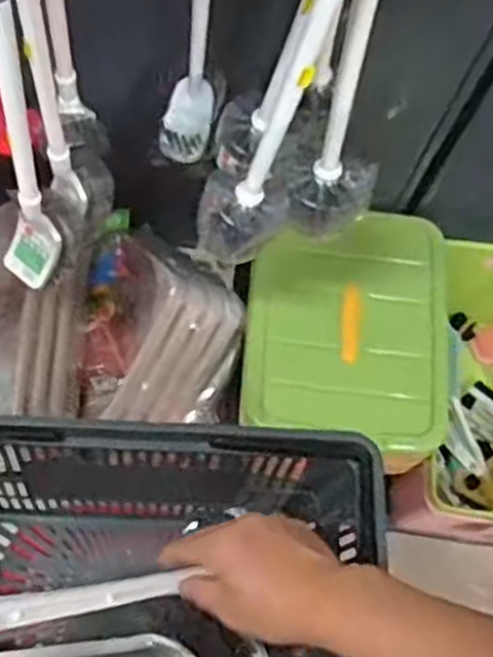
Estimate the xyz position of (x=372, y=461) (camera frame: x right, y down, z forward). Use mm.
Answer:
(118, 128, 757)

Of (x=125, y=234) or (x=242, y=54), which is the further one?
(x=125, y=234)

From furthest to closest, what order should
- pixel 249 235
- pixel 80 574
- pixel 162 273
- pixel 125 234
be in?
pixel 125 234
pixel 162 273
pixel 80 574
pixel 249 235

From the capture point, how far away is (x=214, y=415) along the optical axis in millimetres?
1261

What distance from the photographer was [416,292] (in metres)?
1.152

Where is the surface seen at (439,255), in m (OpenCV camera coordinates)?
(0.275, -0.104, 1.174)

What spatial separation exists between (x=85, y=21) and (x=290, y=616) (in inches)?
32.56

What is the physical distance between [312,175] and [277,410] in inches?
12.96

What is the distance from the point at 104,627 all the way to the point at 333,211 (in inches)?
19.32

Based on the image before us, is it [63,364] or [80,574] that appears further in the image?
[63,364]

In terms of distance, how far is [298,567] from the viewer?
485 mm

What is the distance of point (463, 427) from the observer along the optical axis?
51.19 inches

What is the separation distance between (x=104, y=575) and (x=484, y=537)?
0.667 metres

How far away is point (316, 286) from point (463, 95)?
0.309 metres

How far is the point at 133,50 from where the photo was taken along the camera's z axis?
104.4 centimetres

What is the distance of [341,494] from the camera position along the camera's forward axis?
0.860 meters

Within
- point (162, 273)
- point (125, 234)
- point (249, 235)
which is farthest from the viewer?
point (125, 234)

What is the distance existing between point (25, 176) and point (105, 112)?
38.1 centimetres

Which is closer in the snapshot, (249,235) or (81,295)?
(249,235)

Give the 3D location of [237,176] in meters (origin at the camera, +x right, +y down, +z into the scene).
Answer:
(-0.012, -0.161, 0.846)

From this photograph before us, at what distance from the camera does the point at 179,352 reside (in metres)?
1.100

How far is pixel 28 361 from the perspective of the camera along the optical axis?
1.026 m

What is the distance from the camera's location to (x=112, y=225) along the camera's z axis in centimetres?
120.2
